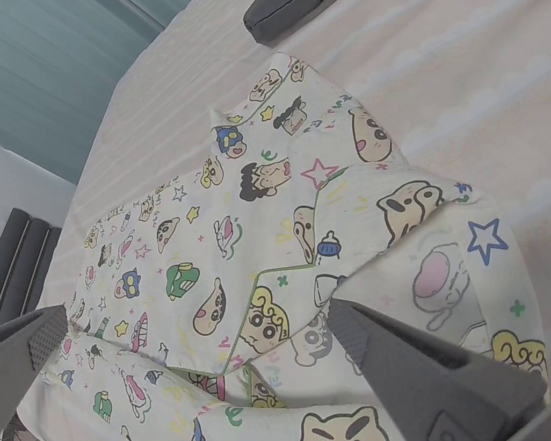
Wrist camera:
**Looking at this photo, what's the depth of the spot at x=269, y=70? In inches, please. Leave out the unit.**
13.2

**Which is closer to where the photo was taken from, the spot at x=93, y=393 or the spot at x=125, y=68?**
spot at x=93, y=393

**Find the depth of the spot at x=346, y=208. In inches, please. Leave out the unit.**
7.5

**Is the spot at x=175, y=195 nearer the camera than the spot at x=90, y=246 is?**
yes

